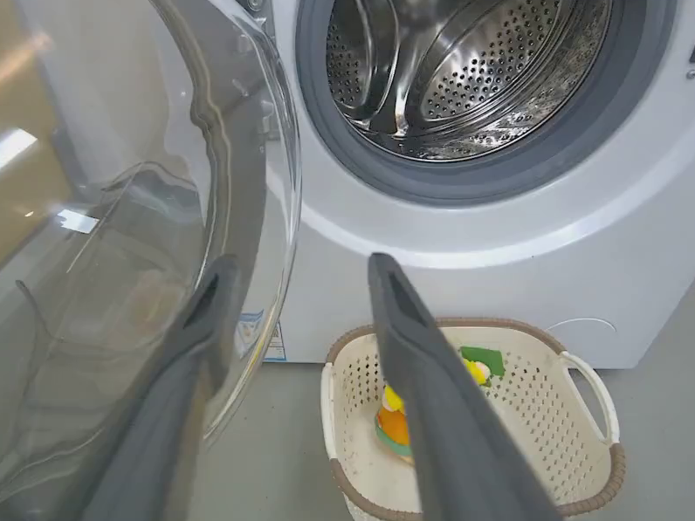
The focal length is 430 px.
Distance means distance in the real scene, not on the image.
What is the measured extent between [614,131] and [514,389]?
1.170ft

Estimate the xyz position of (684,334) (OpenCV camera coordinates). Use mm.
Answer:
(566, 125, 748)

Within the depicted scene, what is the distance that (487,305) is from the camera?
58.1 cm

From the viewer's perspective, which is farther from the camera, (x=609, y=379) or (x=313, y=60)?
(x=609, y=379)

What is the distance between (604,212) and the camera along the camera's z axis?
49.8 cm

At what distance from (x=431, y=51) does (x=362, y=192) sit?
15.70 inches

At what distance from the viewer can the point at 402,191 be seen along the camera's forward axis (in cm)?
49.6

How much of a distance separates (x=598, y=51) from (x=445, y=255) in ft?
0.873

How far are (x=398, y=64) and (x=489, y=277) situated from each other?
434 mm

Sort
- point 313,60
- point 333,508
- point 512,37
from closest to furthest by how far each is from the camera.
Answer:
1. point 313,60
2. point 333,508
3. point 512,37

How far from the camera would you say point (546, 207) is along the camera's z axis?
0.502 metres

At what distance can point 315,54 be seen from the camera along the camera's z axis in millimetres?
395

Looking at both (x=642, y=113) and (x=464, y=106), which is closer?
(x=642, y=113)

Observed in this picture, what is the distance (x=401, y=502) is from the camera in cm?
54.7

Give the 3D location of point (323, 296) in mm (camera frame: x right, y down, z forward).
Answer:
(-33, 49, 582)

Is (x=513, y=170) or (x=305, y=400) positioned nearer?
(x=513, y=170)

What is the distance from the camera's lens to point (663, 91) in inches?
16.40

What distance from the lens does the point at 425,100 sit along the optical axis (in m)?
0.799

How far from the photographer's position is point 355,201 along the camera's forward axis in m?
0.503

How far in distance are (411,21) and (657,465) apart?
749mm

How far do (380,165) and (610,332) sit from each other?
0.409 meters

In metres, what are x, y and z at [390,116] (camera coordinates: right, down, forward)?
(0.083, -0.276, 0.817)

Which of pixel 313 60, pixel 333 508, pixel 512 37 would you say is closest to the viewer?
pixel 313 60
